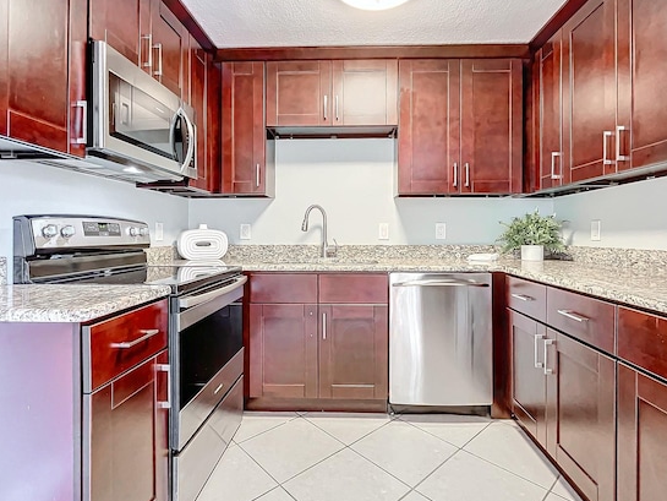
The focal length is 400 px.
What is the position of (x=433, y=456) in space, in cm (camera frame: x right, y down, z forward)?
(47, 97, 184)

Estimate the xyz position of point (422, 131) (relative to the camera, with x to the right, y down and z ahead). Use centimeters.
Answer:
(56, -73, 250)

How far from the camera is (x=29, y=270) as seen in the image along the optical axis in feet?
4.76

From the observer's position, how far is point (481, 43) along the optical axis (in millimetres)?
2453

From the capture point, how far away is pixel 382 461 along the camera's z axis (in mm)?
1805

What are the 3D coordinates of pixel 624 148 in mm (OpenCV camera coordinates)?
(1211, -420, 1649)

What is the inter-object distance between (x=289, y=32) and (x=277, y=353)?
1.84m

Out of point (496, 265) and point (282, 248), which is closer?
point (496, 265)

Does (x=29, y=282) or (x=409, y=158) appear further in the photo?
(x=409, y=158)

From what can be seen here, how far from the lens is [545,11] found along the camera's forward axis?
2119mm

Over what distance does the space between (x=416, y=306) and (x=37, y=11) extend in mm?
1943

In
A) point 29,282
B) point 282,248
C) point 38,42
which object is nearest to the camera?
point 38,42

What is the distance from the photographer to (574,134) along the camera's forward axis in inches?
79.9

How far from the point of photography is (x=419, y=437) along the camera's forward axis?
6.66 feet

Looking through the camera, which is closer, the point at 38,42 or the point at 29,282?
the point at 38,42

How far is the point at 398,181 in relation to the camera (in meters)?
2.54

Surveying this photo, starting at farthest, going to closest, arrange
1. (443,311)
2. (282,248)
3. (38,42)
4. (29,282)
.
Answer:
(282,248) > (443,311) > (29,282) > (38,42)

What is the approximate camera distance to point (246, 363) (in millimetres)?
2305

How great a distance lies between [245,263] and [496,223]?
1.74m

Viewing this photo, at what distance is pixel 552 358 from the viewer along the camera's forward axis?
1.66 m

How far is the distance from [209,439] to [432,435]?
112 centimetres

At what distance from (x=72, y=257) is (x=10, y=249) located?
0.64 ft

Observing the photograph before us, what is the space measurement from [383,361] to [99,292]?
1.53 metres
